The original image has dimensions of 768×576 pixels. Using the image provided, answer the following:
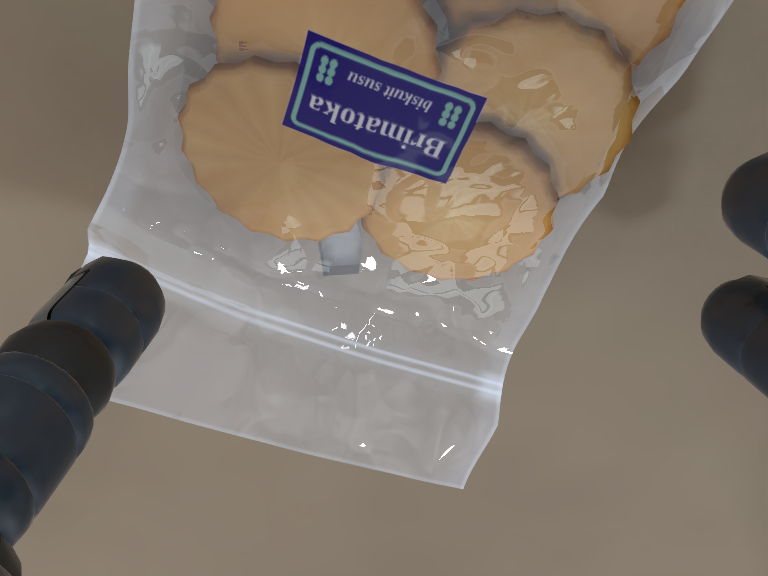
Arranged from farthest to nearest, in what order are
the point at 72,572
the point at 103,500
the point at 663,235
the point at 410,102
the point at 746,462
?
the point at 72,572, the point at 103,500, the point at 746,462, the point at 663,235, the point at 410,102

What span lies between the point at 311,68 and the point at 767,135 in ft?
0.312

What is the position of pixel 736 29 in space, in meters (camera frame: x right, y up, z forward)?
(0.066, 0.049, 0.132)

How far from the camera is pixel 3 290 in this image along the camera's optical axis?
18.2 cm

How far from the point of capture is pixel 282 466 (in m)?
0.226

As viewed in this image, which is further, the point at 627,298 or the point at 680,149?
the point at 627,298

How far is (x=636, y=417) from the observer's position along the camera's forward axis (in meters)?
0.204

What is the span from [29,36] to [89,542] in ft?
0.634

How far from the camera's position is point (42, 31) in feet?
0.453

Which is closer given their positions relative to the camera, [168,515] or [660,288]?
[660,288]

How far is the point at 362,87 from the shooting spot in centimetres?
12.9

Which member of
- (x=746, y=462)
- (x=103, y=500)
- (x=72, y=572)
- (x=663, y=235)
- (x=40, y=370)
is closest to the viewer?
(x=40, y=370)

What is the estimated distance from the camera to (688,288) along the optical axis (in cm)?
17.3

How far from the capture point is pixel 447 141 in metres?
0.135

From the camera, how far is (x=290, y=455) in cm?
22.2

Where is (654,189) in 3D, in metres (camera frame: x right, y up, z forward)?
(0.060, 0.022, 0.155)

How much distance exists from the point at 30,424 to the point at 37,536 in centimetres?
19.9

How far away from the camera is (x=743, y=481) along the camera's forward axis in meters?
0.221

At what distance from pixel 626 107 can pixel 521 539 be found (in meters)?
0.169

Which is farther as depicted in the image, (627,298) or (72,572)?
(72,572)

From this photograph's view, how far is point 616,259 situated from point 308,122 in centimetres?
8.1

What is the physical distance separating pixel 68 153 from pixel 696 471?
0.199 m

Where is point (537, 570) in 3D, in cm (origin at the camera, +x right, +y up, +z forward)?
(5.7, -10.5, 26.1)
